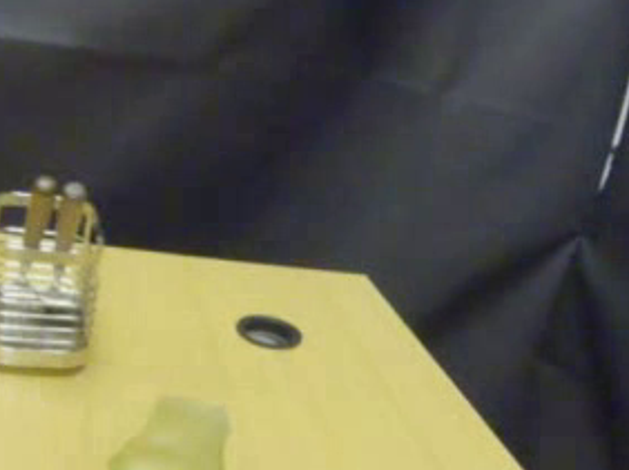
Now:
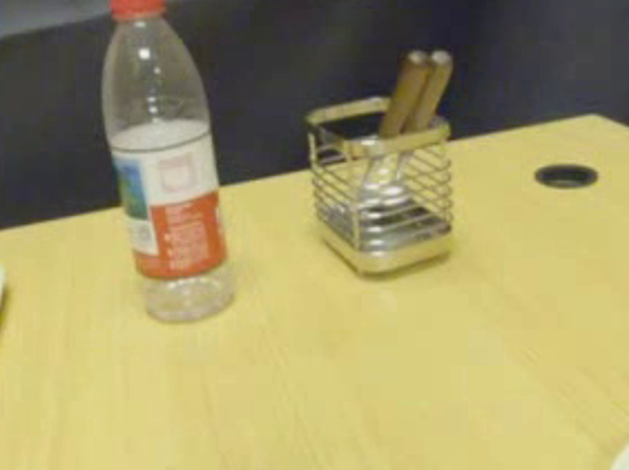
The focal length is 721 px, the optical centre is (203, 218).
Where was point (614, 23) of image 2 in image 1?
[444, 179]
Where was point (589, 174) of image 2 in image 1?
[293, 338]
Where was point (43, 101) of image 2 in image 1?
out of view
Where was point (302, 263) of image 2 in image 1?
out of view
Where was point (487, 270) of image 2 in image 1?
[95, 399]
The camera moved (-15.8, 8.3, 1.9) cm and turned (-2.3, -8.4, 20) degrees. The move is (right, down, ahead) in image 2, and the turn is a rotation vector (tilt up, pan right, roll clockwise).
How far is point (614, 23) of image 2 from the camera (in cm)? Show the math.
Same point in image 1: (444, 179)
Lens distortion: too large to triangulate
Estimated depth ≈ 80.9 cm
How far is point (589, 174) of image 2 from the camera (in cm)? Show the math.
Same point in image 1: (293, 338)
Lens distortion: too large to triangulate
Estimated depth ≈ 62.0 cm
